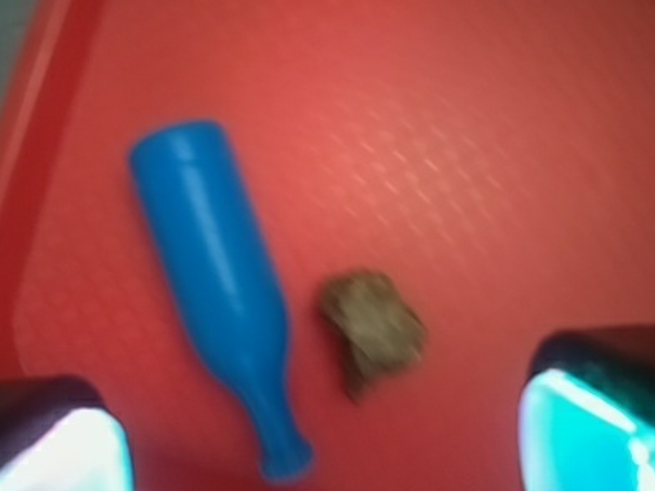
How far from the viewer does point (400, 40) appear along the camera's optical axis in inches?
8.25

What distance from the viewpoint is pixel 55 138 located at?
19.8 cm

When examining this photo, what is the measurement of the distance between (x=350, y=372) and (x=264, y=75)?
116 mm

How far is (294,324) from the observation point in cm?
20.2

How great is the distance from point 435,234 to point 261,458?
10.3 centimetres

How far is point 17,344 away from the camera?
19.6 cm

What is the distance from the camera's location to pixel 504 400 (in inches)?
8.03

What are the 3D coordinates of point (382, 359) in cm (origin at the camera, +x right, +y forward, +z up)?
(1.9, 19.0, -3.9)

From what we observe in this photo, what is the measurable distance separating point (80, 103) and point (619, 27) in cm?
21.6

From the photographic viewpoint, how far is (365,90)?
0.208 m

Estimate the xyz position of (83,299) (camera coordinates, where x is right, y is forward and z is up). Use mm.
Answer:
(-89, 198, -20)

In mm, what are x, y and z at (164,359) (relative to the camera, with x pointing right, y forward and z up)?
(-59, 199, -41)

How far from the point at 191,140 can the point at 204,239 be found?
0.034m

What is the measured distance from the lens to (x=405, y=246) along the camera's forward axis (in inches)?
8.09

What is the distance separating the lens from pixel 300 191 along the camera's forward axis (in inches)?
8.06

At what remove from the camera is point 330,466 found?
199 millimetres

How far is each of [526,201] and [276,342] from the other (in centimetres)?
10.8

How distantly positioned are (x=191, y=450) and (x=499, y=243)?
0.137m
